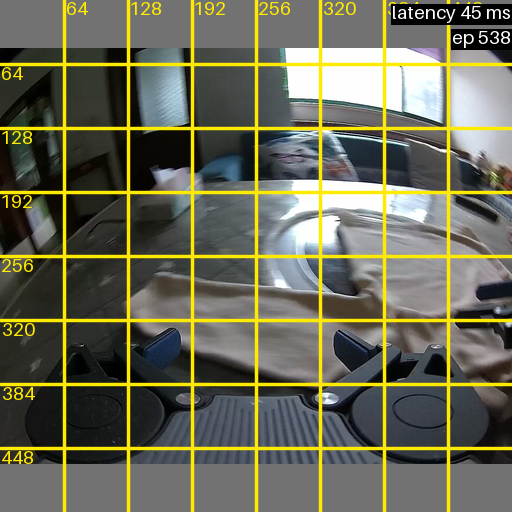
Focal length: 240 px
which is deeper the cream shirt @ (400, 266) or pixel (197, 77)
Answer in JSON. {"estimate": "pixel (197, 77)"}
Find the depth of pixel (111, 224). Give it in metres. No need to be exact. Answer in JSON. {"estimate_m": 0.4}
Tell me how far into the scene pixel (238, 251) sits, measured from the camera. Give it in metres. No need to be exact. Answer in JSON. {"estimate_m": 0.3}
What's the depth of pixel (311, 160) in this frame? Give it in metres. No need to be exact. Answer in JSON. {"estimate_m": 1.4}
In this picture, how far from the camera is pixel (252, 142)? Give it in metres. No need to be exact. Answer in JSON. {"estimate_m": 1.6}
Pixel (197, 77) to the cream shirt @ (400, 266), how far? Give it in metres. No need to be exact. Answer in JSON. {"estimate_m": 2.1}
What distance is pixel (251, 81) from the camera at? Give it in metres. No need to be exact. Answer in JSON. {"estimate_m": 1.4}
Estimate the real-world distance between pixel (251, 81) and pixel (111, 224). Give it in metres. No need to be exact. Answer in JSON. {"estimate_m": 1.8}
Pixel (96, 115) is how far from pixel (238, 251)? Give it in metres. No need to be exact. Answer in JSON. {"estimate_m": 2.5}
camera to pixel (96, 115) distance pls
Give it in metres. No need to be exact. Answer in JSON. {"estimate_m": 1.5}
